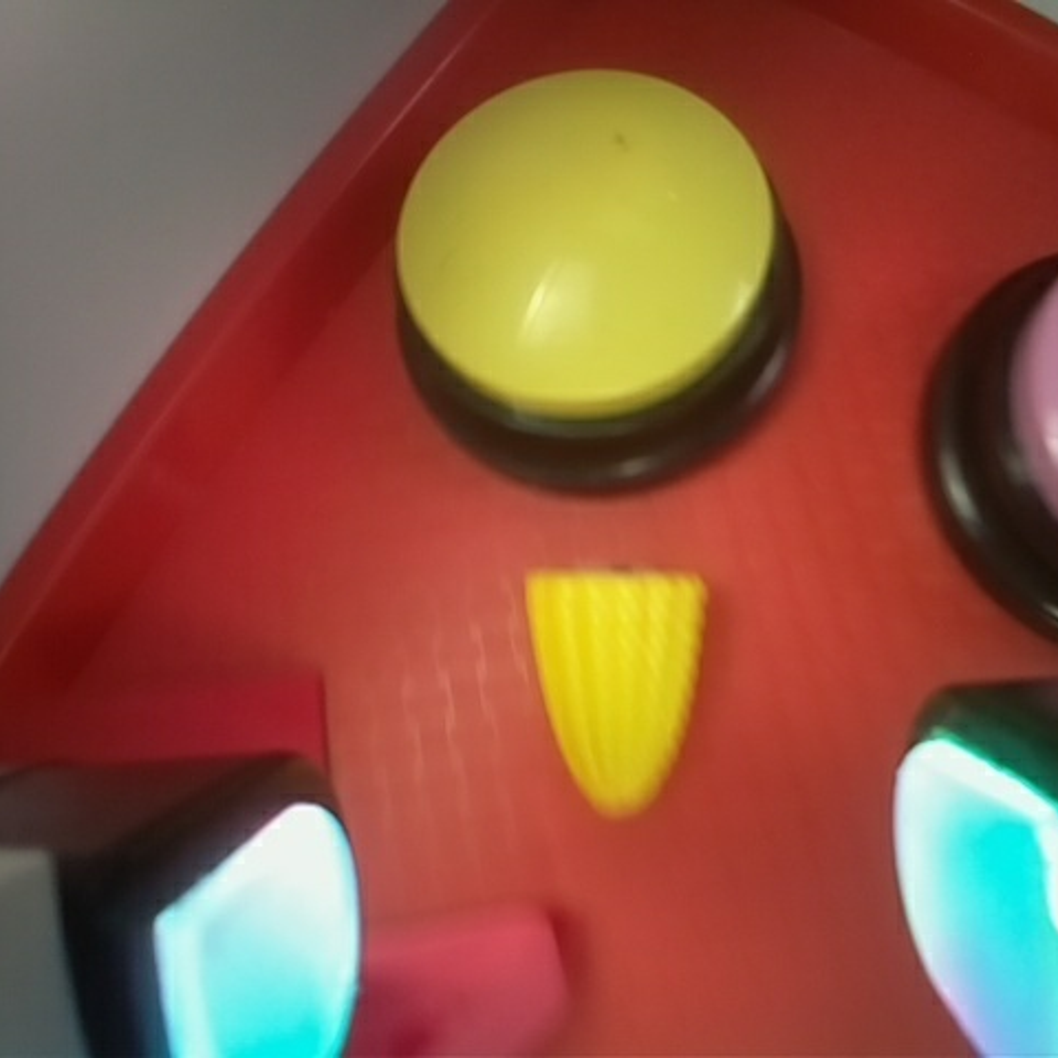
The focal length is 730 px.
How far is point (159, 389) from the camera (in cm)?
15.3
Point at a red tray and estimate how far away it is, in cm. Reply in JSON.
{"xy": [274, 516], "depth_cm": 16.1}
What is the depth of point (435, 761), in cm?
14.8
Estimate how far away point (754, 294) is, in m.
0.131
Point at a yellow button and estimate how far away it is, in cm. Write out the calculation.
Pixel: (587, 225)
Edges: (397, 244), (772, 244)
Apparent size = 772 - 397 = 375 px
True size ~ 7.0 cm
Depth = focal length * true size / apparent size = 730 * 7.0 / 375 = 13.6 cm
